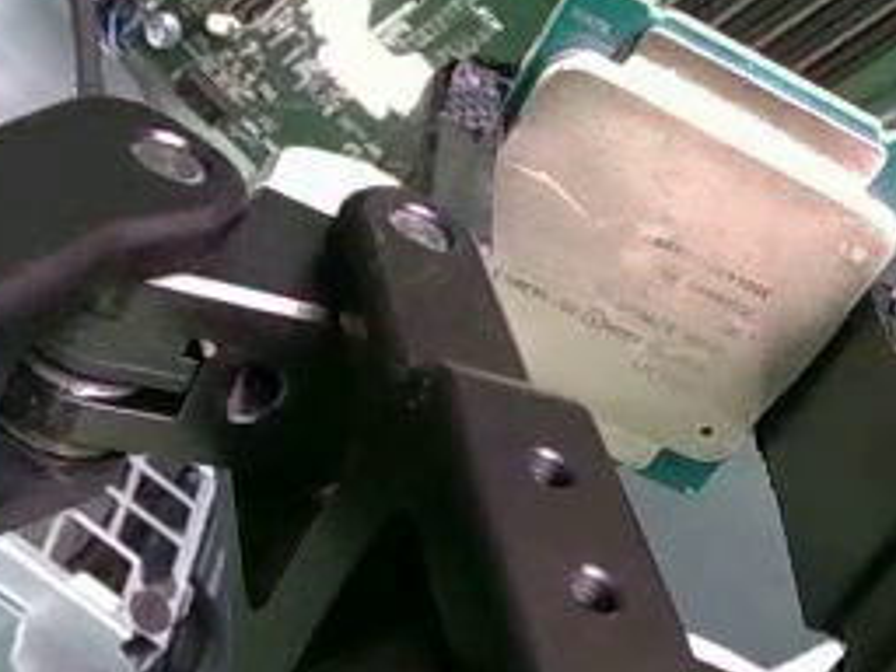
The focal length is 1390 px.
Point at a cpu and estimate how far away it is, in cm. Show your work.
Location: (701, 260)
Edges: (498, 152), (832, 335)
Apparent span = √((832 - 498)² + (335 - 152)²) = 381 px
True span ≈ 4.2 cm
Distance = focal length · true span / apparent span = 1390 · 4.2 / 381 = 15.3 cm
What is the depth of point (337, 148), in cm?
32.4
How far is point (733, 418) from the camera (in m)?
0.159
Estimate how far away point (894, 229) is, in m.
0.147
